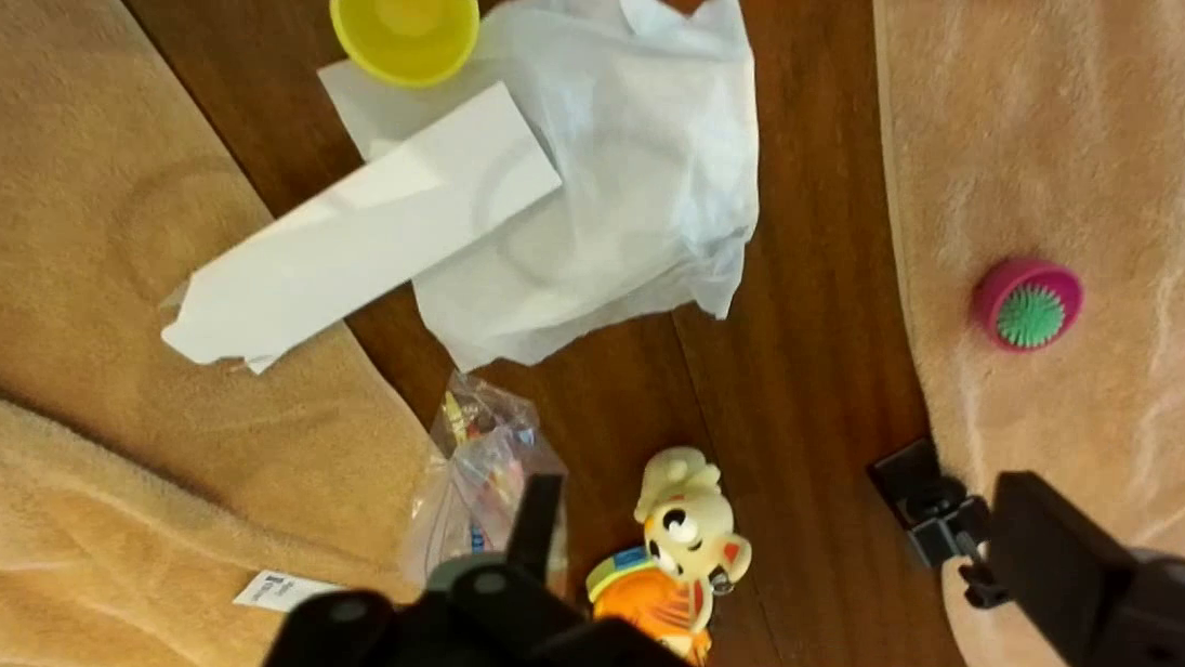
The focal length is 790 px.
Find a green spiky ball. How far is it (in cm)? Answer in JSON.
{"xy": [1034, 310], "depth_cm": 47.5}
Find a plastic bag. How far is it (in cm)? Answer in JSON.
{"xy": [624, 74], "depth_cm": 38.7}
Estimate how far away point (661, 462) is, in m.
0.51
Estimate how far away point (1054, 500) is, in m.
0.14
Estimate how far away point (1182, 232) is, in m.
0.50
